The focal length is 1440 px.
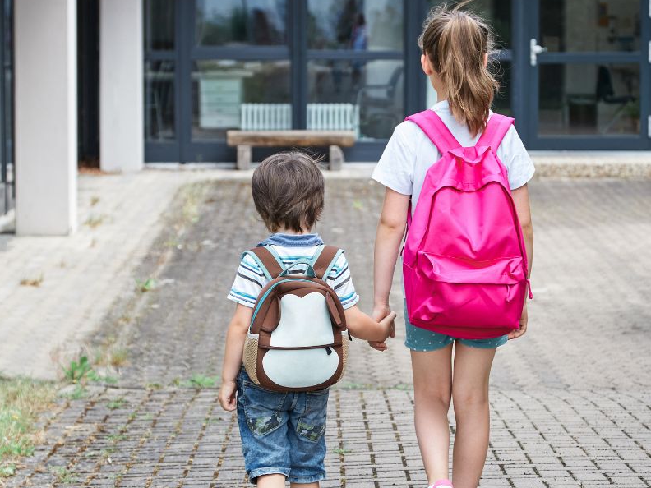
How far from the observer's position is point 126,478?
5.87 meters

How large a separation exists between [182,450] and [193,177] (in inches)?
446

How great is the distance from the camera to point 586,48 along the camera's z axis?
18.5m

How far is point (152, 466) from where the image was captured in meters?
6.06

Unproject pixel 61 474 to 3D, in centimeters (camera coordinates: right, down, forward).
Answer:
(-109, 95, 593)

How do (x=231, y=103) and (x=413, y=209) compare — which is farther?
(x=231, y=103)

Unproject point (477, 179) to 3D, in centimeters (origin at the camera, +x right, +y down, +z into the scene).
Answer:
(47, -20, 444)

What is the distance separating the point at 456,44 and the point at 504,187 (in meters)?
0.48

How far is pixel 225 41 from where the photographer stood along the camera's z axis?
18.5 meters

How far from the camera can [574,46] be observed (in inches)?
727

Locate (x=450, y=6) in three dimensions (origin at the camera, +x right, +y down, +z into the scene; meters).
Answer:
(1.63, -3.08, 18.64)

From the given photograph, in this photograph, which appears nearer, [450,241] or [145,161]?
[450,241]

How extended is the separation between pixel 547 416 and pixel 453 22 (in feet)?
9.48

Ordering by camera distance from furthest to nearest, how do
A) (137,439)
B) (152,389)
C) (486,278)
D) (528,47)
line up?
(528,47), (152,389), (137,439), (486,278)

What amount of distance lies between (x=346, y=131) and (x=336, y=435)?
12.1 meters

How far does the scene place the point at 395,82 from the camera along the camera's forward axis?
1859 centimetres

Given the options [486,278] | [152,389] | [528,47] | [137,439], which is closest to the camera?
[486,278]

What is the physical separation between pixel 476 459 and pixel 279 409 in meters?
0.67

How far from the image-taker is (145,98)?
61.2 feet

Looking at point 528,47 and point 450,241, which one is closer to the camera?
point 450,241

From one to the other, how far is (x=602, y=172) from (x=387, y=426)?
11407 millimetres

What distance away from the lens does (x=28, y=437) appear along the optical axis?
6.54m

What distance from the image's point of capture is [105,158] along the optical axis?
721 inches
